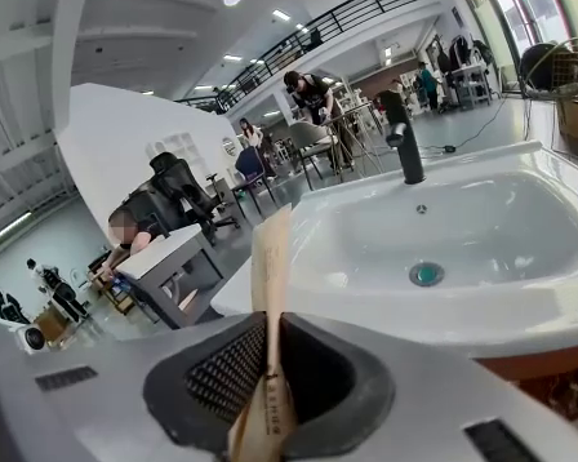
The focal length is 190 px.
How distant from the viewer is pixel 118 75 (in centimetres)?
389.4

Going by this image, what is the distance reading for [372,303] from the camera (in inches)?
7.28

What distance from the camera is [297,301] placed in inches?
9.34

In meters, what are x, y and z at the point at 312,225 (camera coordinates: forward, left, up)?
(0.406, -0.050, 0.012)

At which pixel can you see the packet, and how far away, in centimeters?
(271, 265), 12.0 centimeters

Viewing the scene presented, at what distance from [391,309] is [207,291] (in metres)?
1.028

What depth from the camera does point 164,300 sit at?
739 mm

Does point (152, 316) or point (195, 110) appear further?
point (195, 110)

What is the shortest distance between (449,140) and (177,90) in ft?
30.891

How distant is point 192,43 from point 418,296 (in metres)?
8.421

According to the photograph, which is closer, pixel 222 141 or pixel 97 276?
pixel 97 276

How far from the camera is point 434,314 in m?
0.143

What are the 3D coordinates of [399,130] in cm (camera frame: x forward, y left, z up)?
(26.0, -17.3, 15.1)

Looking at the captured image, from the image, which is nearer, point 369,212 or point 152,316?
point 369,212

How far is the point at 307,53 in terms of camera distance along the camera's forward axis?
420.9cm

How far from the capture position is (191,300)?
98.0 cm

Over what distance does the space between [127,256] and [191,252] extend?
108.7cm

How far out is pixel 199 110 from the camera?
3993 mm
